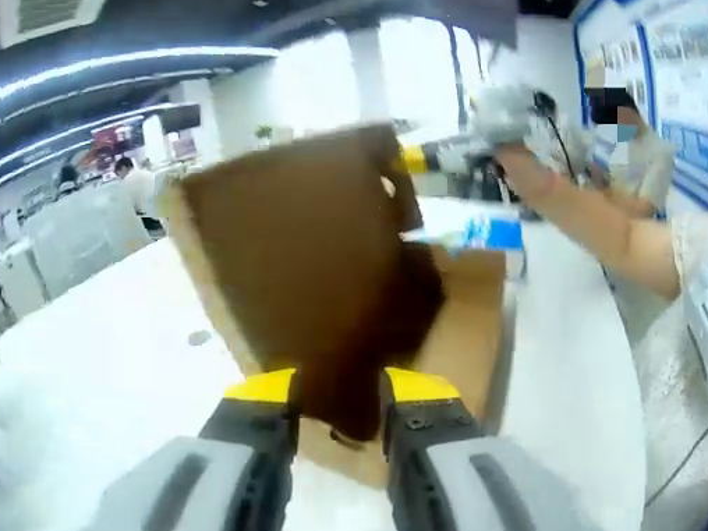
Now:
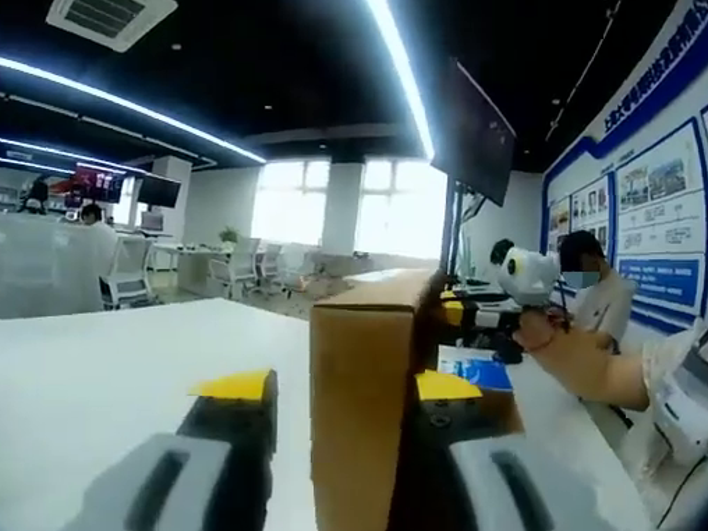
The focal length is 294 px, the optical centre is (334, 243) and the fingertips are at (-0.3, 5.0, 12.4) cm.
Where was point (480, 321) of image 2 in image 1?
[446, 165]
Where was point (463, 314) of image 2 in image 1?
[424, 159]
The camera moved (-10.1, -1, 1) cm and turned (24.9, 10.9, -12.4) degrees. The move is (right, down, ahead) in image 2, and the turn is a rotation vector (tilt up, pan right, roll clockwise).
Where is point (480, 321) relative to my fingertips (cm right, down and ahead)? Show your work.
Match in image 1: (446, 165)
Lens distortion: too large to triangulate
Depth ≈ 31.6 cm
Right of the camera ≈ 17.7 cm
Down from the camera ≈ 9.4 cm
Offset = (right, down, depth) − fingertips = (17.7, 9.4, 31.6) − (-0.3, 5.0, 12.4) = (18.0, 4.4, 19.2) cm
Would the fingertips close on that exact spot? no
